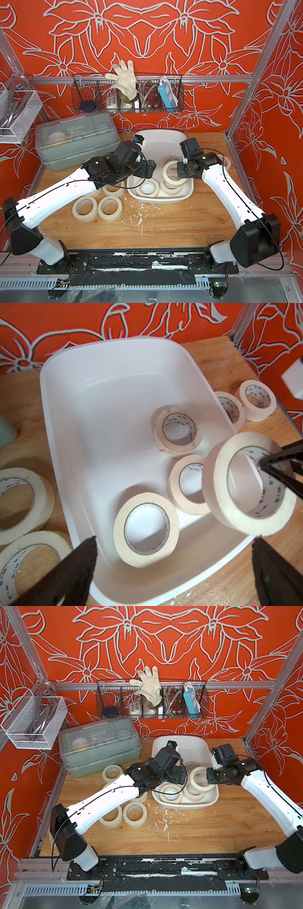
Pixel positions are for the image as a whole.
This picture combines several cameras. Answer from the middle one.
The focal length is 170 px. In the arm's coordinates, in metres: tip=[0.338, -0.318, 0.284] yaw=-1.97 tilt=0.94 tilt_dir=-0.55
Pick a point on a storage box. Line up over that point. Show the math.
Storage box: pixel (98, 408)
Going straight down, the gripper lands at: (143, 540)
Error right in the image ≈ -0.130 m
Error up in the image ≈ 0.271 m
Image right, in the arm's axes = (cos(yaw), sin(yaw)) = (cos(-1.97), sin(-1.97)) = (-0.389, -0.921)
Image up, in the arm's axes = (-sin(yaw), cos(yaw)) = (0.921, -0.389)
Move = error right * image right + error up * image up = -0.130 * (-0.389, -0.921) + 0.271 * (0.921, -0.389) = (0.300, 0.014) m
New position = tip + move = (0.338, -0.318) + (0.300, 0.014) = (0.638, -0.304) m
Distance to move = sqrt(0.300^2 + 0.014^2) = 0.300 m
Lined up before the move (within 0.02 m)? 0.300 >= 0.02, so no
